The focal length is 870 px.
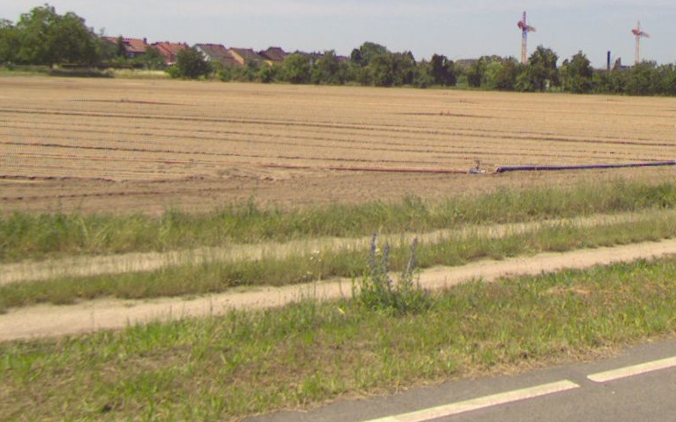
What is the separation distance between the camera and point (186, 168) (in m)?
16.6

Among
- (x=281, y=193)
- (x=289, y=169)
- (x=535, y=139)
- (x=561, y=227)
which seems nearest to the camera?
(x=561, y=227)

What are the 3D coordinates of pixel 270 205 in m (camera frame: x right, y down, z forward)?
(-0.85, -0.08, 11.34)

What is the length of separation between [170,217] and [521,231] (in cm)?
415

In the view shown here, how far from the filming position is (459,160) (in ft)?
65.3

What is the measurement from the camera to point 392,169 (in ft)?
58.3

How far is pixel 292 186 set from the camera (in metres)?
14.5

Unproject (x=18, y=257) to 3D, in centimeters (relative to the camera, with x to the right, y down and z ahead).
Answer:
(-318, 42, 917)

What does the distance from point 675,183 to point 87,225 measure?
31.6ft

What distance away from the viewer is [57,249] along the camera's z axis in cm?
951

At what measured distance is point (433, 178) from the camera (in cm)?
1616

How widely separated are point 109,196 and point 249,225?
3.12 m

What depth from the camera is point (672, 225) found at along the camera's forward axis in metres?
11.2

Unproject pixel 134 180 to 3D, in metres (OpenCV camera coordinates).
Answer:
(-3.24, -0.49, 14.34)

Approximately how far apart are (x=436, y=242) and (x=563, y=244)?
1605 millimetres

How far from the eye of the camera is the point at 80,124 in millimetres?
29399

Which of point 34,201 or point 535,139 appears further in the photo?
point 535,139

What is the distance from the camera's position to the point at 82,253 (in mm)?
9499

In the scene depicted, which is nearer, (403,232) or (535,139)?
(403,232)

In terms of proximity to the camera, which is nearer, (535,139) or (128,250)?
(128,250)

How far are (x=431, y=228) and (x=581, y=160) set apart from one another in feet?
33.4

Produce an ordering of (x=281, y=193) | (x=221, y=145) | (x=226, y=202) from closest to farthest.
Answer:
(x=226, y=202) < (x=281, y=193) < (x=221, y=145)

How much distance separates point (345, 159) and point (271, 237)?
1020 cm
